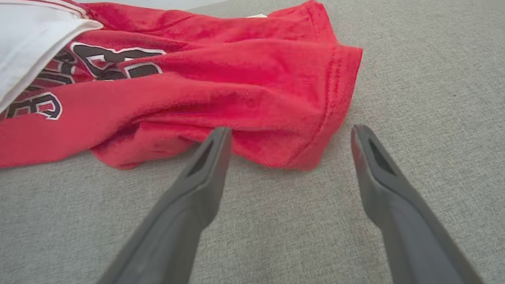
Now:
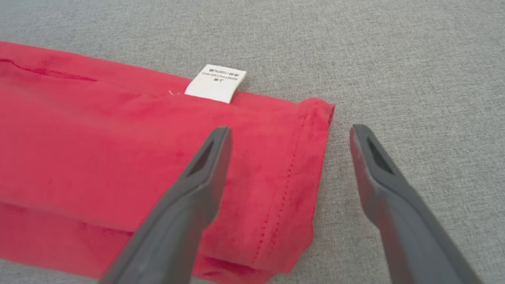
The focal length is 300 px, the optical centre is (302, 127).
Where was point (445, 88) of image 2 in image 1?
[385, 74]
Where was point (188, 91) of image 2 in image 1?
hidden
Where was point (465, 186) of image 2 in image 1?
[407, 135]
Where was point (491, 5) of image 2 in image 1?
[419, 18]
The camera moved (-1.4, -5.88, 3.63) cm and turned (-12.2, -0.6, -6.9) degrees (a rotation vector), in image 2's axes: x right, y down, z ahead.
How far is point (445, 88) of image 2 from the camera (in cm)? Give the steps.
Match in image 1: (385, 74)
Lens distortion: small
Without the rotation = (385, 74) rotated by (12.2, 0.6, 6.9) degrees = (404, 16)
Shift in y = 16 − 88 = -72 px
Pixels from centre = 16 − 127 = -111 px
Depth = (focal length × move down − pixels from centre × move ahead) / shift = (300 × (-5.88) − (-111) × 3.63) / (-72) = (-1764 − (-402.93)) / (-72) = -1361.07 / (-72) = 18.9 cm
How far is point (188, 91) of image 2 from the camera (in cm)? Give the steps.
Match in image 1: hidden, so can't triangulate
Estimated depth ≈ 17.3 cm
